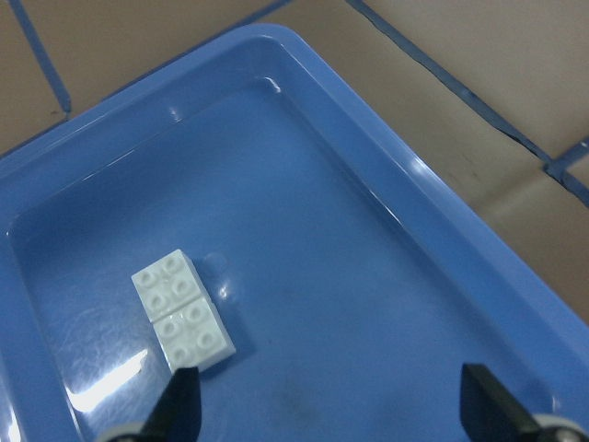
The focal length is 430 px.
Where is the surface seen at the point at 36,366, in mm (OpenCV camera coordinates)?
(-151, 85, 243)

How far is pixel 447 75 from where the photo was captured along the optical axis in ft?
1.01

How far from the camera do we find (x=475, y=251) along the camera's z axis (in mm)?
218

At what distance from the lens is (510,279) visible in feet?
0.68

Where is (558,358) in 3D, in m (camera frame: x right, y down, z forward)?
(0.123, 0.067, 0.201)

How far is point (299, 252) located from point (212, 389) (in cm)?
9.1

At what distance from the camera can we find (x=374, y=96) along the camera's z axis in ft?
1.01

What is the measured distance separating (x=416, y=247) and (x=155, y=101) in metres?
0.20

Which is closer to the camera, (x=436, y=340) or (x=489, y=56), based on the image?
(x=436, y=340)

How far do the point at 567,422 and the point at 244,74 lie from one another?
0.948ft

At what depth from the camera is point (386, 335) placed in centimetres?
23.3

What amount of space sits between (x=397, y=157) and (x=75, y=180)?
8.83 inches

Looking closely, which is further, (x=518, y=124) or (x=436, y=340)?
(x=518, y=124)

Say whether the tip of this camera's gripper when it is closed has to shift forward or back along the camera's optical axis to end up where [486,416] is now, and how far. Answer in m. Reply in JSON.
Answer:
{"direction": "back", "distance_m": 0.033}

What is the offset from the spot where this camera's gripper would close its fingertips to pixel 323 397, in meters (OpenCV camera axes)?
(0.002, 0.034, 0.065)

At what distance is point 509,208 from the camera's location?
0.844ft

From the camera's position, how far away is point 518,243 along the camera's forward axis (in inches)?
9.74

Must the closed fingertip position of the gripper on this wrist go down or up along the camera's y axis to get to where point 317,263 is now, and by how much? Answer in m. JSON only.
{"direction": "up", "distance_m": 0.033}

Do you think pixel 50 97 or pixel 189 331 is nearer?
pixel 189 331

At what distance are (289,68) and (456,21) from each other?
0.14 m

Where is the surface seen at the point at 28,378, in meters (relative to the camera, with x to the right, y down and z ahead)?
(-0.150, 0.089, 0.234)

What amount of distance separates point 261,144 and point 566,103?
0.680ft

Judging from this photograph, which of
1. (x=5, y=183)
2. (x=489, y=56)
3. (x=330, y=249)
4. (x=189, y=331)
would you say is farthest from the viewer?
(x=489, y=56)

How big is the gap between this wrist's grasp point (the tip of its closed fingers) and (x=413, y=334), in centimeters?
8.8

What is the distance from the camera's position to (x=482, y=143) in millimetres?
279

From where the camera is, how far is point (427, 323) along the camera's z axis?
233 mm

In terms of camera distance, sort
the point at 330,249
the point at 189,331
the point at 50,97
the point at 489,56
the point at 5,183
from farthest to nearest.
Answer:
the point at 50,97, the point at 489,56, the point at 5,183, the point at 330,249, the point at 189,331
